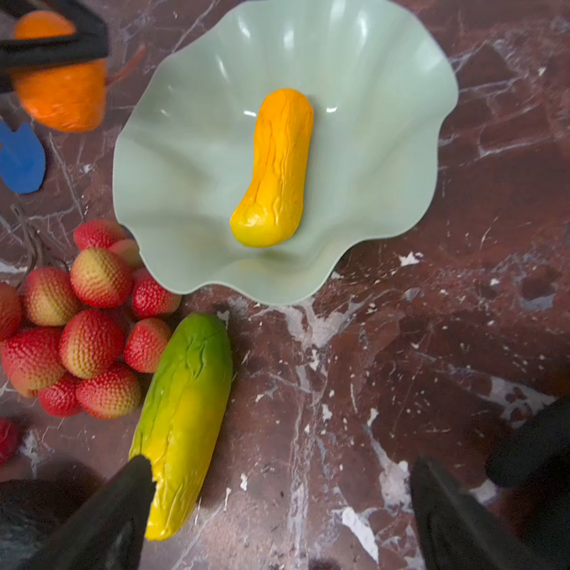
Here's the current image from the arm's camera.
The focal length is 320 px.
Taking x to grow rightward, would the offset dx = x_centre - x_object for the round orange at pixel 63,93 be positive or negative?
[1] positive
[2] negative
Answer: 1
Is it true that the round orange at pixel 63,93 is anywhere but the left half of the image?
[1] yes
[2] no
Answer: 2
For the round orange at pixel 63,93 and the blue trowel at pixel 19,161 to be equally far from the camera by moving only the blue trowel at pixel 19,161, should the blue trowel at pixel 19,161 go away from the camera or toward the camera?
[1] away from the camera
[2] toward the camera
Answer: 2
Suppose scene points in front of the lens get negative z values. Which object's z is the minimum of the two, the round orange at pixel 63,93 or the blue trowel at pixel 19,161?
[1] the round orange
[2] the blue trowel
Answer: 2
